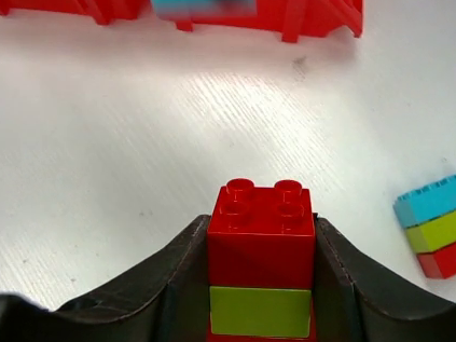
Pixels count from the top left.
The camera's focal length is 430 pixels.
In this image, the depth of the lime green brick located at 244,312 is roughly 0.130 meters.
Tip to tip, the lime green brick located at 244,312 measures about 0.030 meters.
